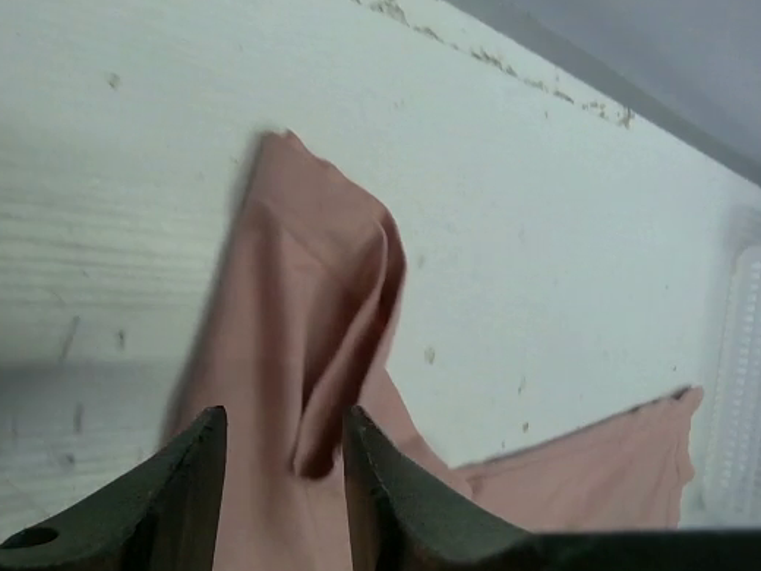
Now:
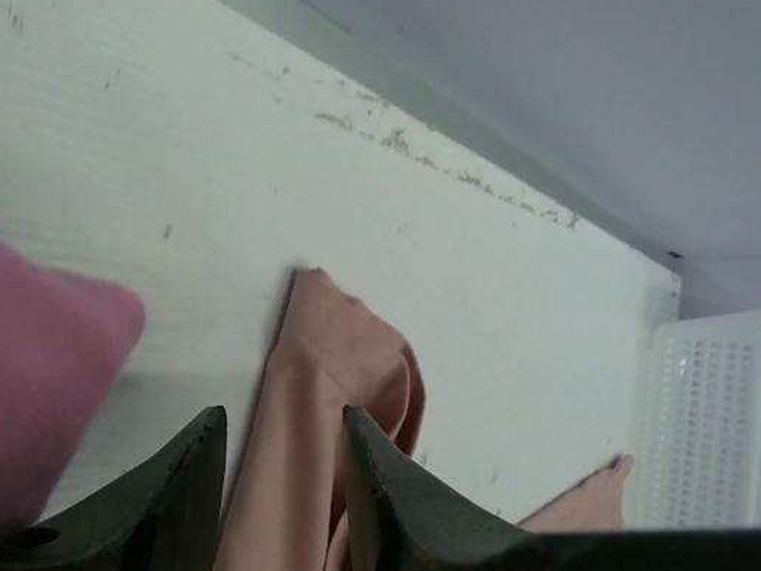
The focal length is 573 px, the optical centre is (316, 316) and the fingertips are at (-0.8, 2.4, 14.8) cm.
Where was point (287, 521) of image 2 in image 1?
[257, 389]
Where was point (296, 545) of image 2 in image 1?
[267, 412]
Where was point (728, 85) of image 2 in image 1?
out of view
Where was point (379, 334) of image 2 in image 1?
[355, 200]
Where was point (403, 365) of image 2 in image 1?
[380, 233]
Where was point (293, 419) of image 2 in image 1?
[259, 282]
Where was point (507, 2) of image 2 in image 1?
out of view
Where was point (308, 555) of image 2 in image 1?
[280, 424]
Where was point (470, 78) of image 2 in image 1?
out of view
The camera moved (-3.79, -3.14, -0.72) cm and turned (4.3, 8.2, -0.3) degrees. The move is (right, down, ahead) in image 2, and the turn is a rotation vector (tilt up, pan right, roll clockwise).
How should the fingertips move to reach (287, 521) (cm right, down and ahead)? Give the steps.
In image 1: (257, 389)
Lens distortion: small
With the camera's turn undone = (257, 389) rotated by (-4.3, -8.2, 0.3) degrees = (170, 435)
Parallax in x = 170 - 287 = -117 px
Pixels from centre = 170 - 316 = -146 px
Depth = (focal length * move right - pixels from centre * move ahead) / parallax = (573 * (-3.79) - (-146) * (-0.72)) / (-117) = (-2171.67 - 105.12) / (-117) = -2276.79 / (-117) = 19.5 cm
Right of the camera = (x - centre x) * depth / focal length = (287 - 316) * 19.5 / 573 = -1.0 cm
Down from the camera = (y - centre y) * depth / focal length = (521 - 316) * 19.5 / 573 = 7.0 cm
Offset = (right, down, depth) - fingertips = (-1.0, 7.0, 19.5) - (-0.8, 2.4, 14.8) = (-0.2, 4.6, 4.7) cm
If I closed now, would that point be between the fingertips? no
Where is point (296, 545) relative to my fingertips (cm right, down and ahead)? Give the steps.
In image 1: (267, 412)
Lens distortion: small
With the camera's turn undone = (267, 412) rotated by (-4.3, -8.2, 0.3) degrees = (181, 459)
Parallax in x = 181 - 296 = -115 px
Pixels from centre = 181 - 316 = -135 px
Depth = (focal length * move right - pixels from centre * move ahead) / parallax = (573 * (-3.79) - (-135) * (-0.72)) / (-115) = (-2171.67 - 97.2) / (-115) = -2268.87 / (-115) = 19.7 cm
Right of the camera = (x - centre x) * depth / focal length = (296 - 316) * 19.7 / 573 = -0.7 cm
Down from the camera = (y - centre y) * depth / focal length = (545 - 316) * 19.7 / 573 = 7.9 cm
Offset = (right, down, depth) - fingertips = (-0.7, 7.9, 19.7) - (-0.8, 2.4, 14.8) = (0.1, 5.5, 4.9) cm
If I closed now, would that point be between the fingertips? no
